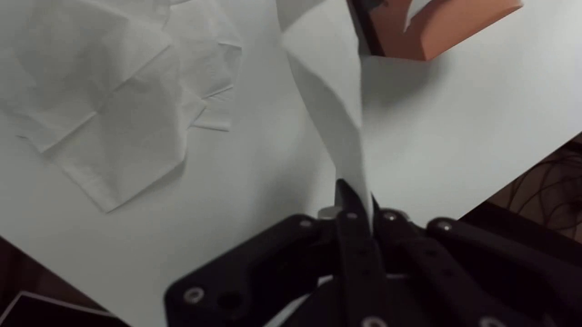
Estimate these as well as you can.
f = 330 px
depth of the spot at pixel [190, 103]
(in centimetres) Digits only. 41.3
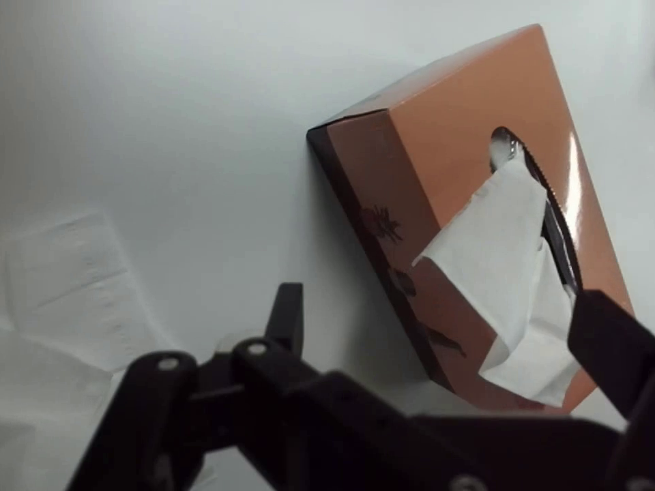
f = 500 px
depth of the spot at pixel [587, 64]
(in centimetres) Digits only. 46.9
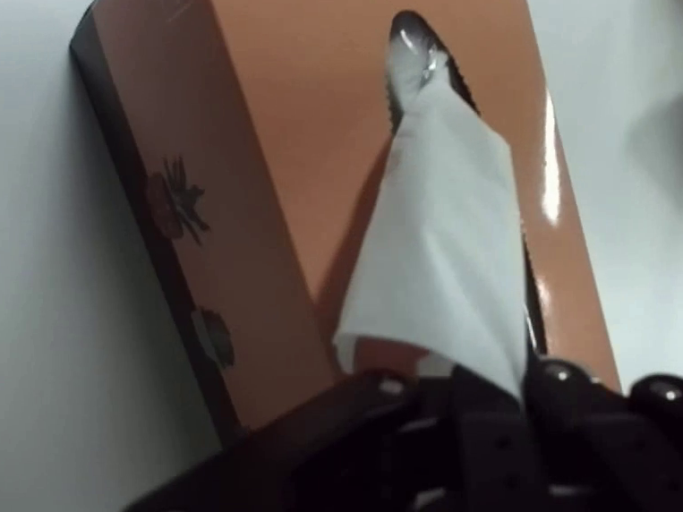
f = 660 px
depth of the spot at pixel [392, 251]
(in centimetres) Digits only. 15.9
